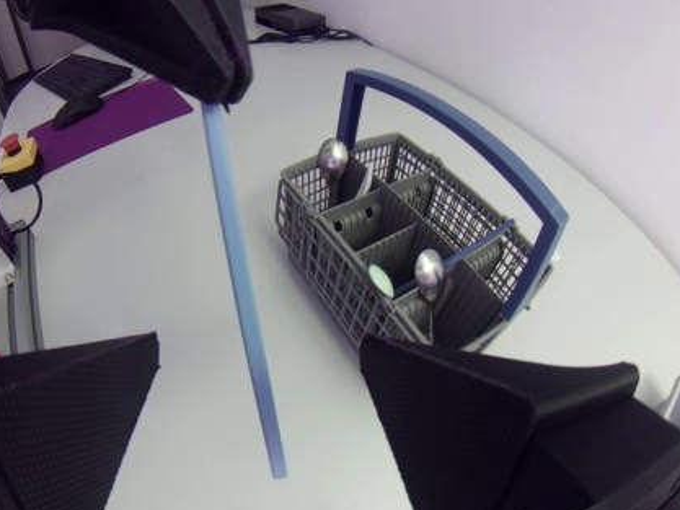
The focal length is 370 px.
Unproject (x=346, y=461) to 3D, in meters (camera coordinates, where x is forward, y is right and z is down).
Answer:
(0.281, 0.013, 0.175)

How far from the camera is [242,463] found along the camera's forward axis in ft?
0.886

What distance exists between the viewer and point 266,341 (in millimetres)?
347

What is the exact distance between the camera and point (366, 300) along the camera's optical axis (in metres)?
0.276

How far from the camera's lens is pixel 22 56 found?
274.4cm

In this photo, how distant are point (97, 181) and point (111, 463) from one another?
55.1cm

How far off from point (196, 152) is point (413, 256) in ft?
1.278

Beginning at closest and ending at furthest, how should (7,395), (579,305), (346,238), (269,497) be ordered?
(7,395) → (269,497) → (346,238) → (579,305)

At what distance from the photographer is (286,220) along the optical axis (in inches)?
13.71

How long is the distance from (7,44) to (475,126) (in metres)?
5.149

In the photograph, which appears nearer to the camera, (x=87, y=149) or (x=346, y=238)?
(x=346, y=238)

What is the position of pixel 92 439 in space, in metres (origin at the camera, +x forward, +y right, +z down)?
(0.057, -0.049, 0.039)

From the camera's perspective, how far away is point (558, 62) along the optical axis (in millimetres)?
543

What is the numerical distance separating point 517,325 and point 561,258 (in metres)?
0.150

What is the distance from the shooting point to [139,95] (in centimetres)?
66.9

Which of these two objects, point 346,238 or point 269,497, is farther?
point 346,238

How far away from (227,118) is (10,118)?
66.5 centimetres

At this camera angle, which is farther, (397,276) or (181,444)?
(397,276)

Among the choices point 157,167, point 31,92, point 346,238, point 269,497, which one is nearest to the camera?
point 269,497

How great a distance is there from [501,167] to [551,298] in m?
0.287

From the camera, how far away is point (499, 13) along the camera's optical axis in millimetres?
581

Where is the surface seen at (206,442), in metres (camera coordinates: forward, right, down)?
(0.277, -0.108, 0.165)

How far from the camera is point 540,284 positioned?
10.83 inches
